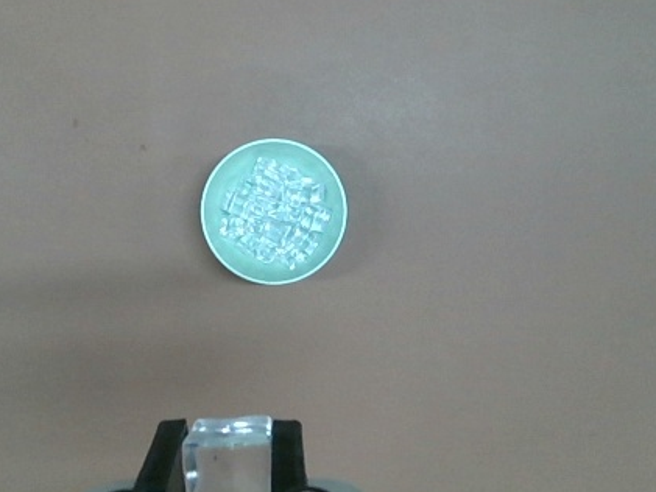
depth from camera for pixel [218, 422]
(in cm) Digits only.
16.4
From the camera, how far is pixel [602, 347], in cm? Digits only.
65.4
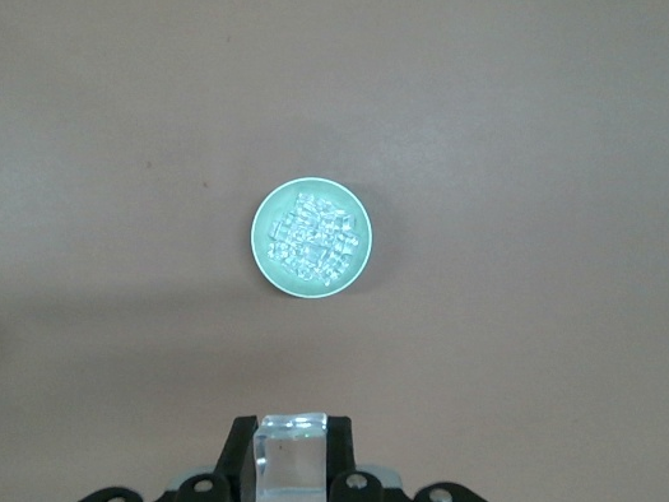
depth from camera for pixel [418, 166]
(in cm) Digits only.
59.7
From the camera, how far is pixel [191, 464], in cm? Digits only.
62.5
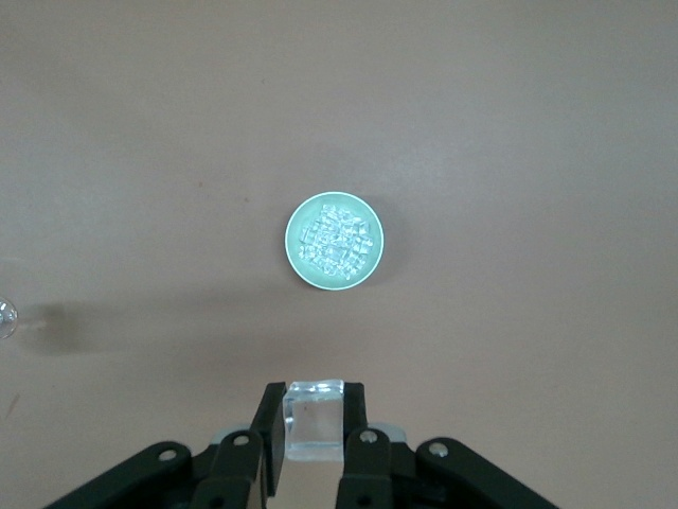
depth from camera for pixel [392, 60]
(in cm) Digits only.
58.6
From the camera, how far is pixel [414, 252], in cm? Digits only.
61.3
